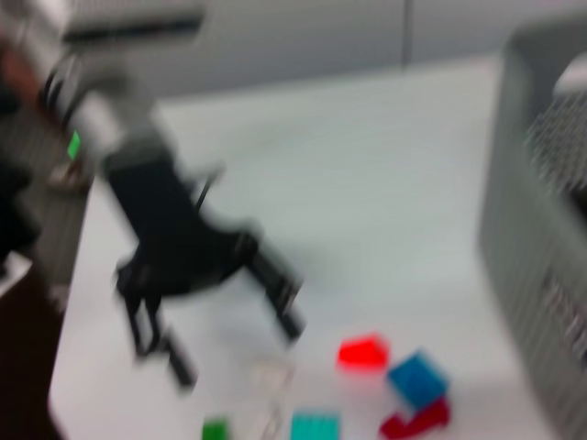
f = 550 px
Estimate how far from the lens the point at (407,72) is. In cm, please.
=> Maybe 72 cm.
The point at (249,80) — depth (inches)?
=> Somewhere near 31 in.
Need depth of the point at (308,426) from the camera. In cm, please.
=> Around 39 cm.
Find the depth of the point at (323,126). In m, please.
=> Somewhere near 0.65 m.
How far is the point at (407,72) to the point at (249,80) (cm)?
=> Roughly 22 cm.
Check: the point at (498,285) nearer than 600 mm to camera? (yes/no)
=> yes
